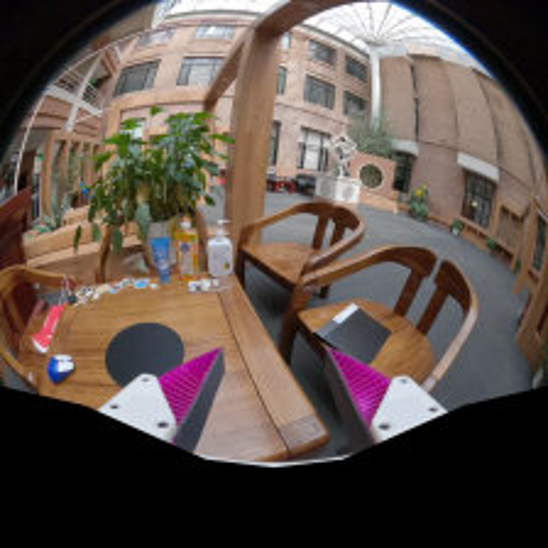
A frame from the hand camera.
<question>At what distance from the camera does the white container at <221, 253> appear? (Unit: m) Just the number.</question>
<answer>0.703</answer>
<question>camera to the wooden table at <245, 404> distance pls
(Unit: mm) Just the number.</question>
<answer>345</answer>
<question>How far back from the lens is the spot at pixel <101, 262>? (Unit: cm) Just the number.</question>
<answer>81.7</answer>
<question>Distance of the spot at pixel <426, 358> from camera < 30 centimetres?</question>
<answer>No.</answer>
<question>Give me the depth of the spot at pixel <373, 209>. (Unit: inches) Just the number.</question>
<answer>249.8</answer>
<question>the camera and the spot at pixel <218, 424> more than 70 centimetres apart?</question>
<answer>No.</answer>
